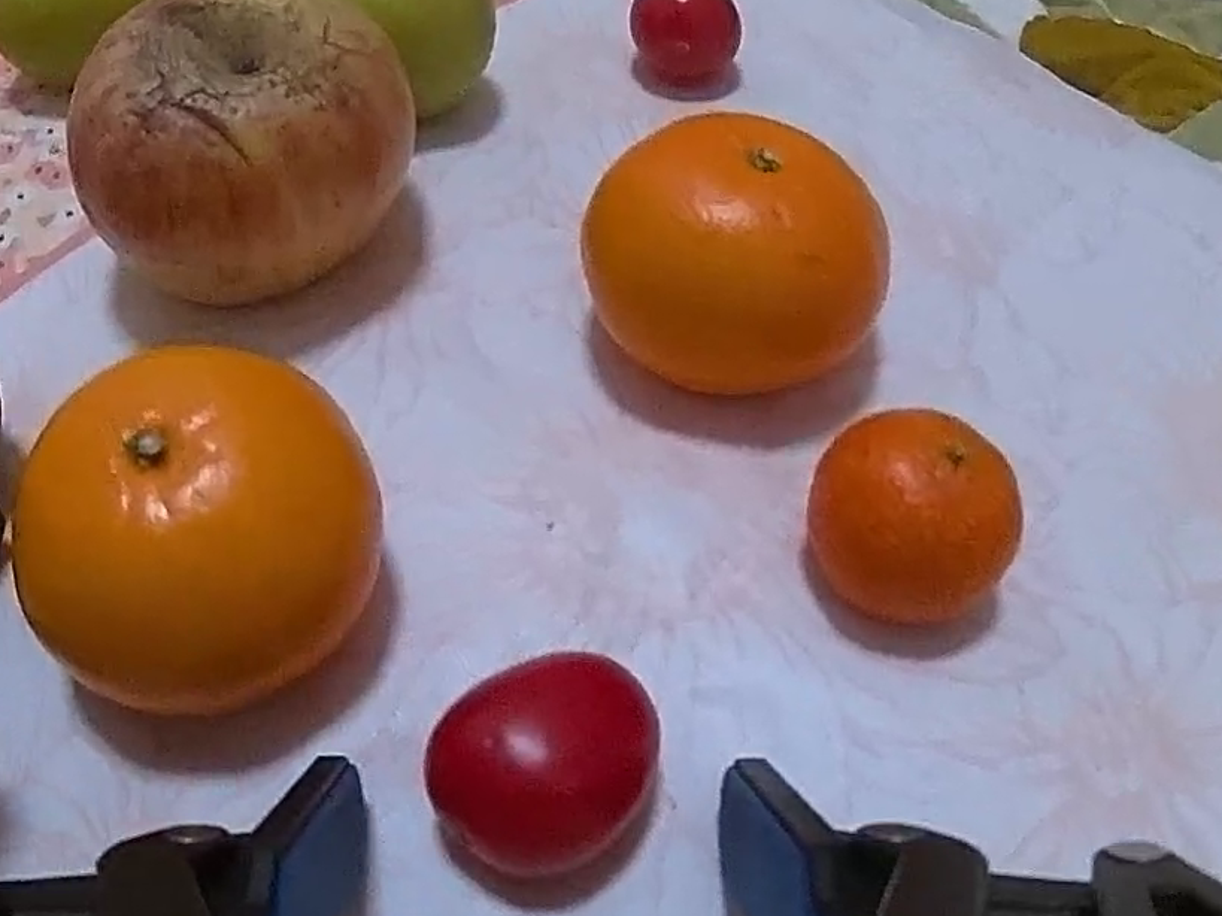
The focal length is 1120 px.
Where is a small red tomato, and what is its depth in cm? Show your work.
Location: (542, 763)
Endpoints: (446, 828), (649, 699)
Apparent size = √((649 - 446)² + (828 - 699)²) = 241 px
Actual size ≈ 3.4 cm
Depth = focal length × actual size / apparent size = 1120 × 3.4 / 241 = 15.8 cm
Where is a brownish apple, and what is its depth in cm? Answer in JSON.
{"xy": [243, 109], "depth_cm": 19.0}
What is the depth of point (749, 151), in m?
0.19
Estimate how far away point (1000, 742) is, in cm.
17.0
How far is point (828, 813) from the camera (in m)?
0.16
